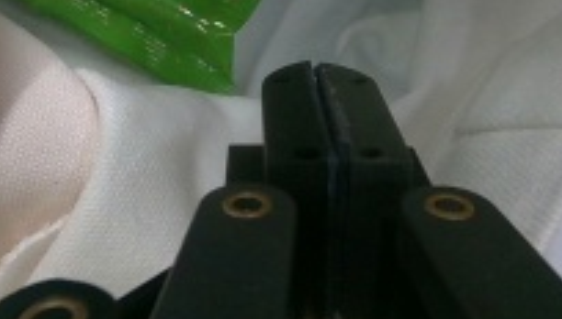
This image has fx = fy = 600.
Which of the point at <6, 158> and the point at <249, 188> is the camera farther from?
The point at <6, 158> is deeper.
Is distance camera to the point at <205, 226> smaller than 17 centimeters?
yes
Identify the one closer to the camera: the point at <194, 130> or the point at <387, 31>.
the point at <194, 130>
Compute the depth of the point at <538, 188> in camera coordinates. Measure in centimetres.
Roughly 10.1 centimeters.
